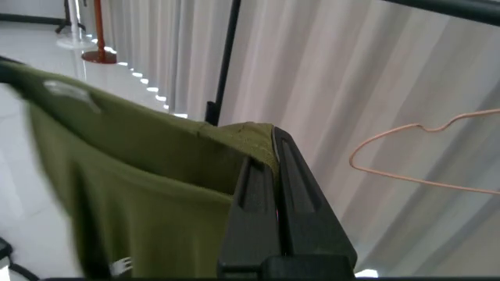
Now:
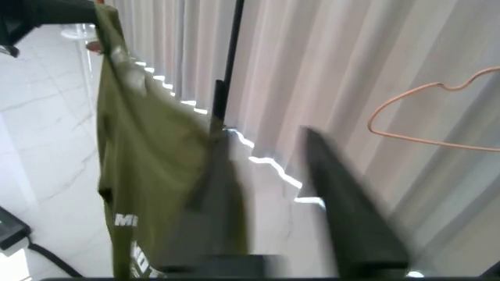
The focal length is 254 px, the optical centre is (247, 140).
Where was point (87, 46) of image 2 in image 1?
[82, 56]
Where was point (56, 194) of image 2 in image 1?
[42, 210]
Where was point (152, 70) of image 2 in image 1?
[146, 82]
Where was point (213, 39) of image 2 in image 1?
[208, 54]
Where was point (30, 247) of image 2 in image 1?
[11, 267]
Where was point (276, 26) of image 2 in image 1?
[270, 45]
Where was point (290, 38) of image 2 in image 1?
[283, 57]
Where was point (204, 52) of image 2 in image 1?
[199, 67]
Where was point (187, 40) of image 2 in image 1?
[182, 55]
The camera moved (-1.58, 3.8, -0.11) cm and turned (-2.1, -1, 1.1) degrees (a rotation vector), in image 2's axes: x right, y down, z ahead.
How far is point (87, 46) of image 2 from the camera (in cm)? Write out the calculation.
Same point in image 1: (82, 56)
Lens distortion: small
Without the rotation = (82, 56) rotated by (2.1, 1, -1.1) degrees = (85, 50)
Shift in y = 50 - 46 = 4 px, too small to triangulate
Depth: about 278.6 cm
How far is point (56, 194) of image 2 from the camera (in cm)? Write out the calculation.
Same point in image 1: (42, 210)
Lens distortion: small
Without the rotation = (42, 210) rotated by (2.1, 1, -1.1) degrees = (52, 203)
Shift in y = 203 - 194 = 9 px, too small to triangulate
Depth: about 119.0 cm
